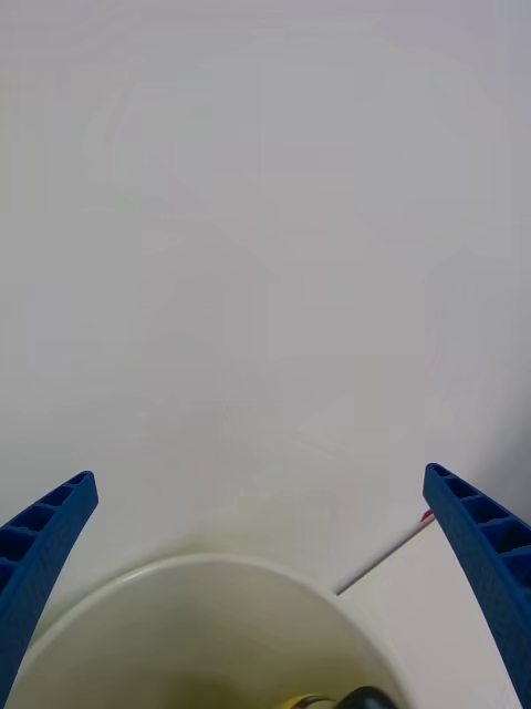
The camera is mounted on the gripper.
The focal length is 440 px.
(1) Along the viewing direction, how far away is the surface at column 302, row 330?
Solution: 11.4 inches
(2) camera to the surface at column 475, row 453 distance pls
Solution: 21.8 inches
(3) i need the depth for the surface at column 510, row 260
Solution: 16.3 inches
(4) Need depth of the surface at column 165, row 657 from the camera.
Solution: 11.3 inches
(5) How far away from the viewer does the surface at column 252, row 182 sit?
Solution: 9.0 inches
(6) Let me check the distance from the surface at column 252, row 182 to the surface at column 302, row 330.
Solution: 4.0 inches
